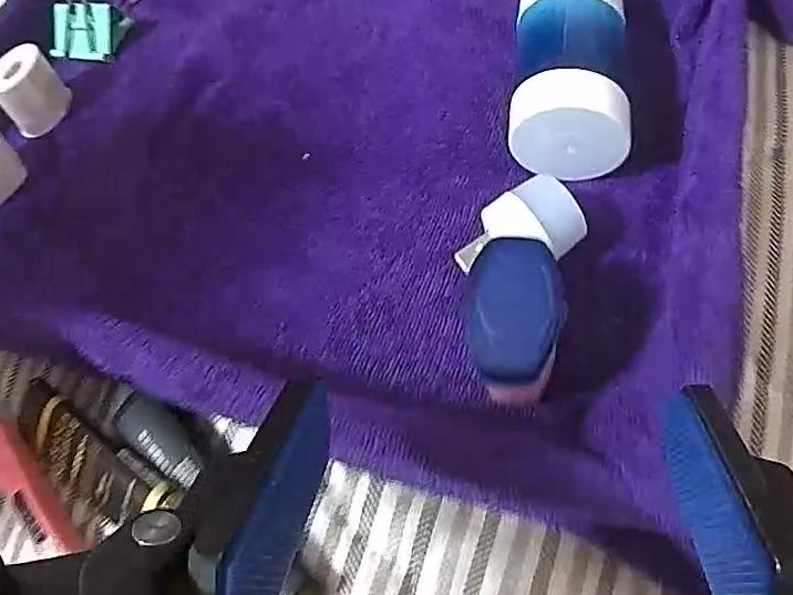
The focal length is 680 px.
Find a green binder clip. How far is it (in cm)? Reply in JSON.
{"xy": [88, 30], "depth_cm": 26.3}
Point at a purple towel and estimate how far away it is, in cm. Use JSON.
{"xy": [254, 201], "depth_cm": 21.8}
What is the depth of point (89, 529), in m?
0.16
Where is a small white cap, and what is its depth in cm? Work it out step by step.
Location: (568, 115)
Edges: (510, 124), (630, 124)
Apparent size = 630 − 510 = 120 px
Real size ≈ 3.4 cm
Distance = focal length × real size / apparent size = 680 × 3.4 / 120 = 19.3 cm
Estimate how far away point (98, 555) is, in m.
0.07
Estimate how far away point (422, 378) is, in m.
0.18
